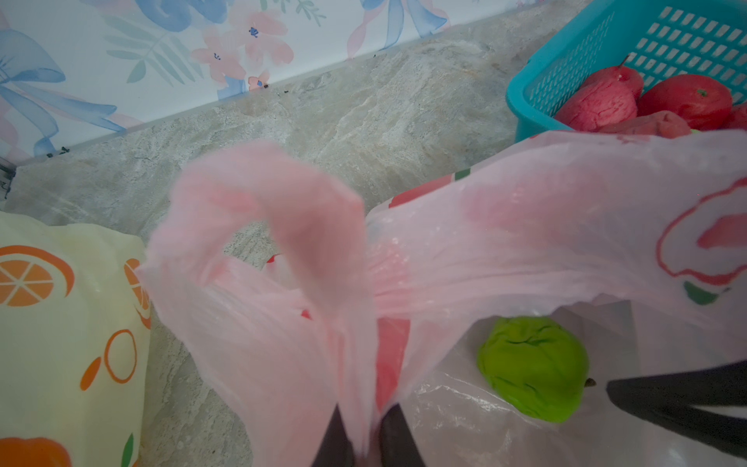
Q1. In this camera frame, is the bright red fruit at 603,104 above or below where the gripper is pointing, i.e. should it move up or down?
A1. up

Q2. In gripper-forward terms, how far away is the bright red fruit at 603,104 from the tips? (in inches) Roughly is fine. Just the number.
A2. 9

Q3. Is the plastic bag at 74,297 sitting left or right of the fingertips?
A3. left

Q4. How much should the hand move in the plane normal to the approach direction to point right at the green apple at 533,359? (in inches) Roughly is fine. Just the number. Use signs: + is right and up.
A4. [+5, -3]

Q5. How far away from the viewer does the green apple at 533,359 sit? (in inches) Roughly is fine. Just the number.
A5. 7

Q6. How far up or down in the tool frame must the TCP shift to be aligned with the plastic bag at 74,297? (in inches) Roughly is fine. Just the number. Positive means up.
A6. -1

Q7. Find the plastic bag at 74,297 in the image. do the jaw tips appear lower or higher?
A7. lower

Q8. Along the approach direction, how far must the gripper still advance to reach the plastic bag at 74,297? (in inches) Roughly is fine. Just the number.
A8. 3

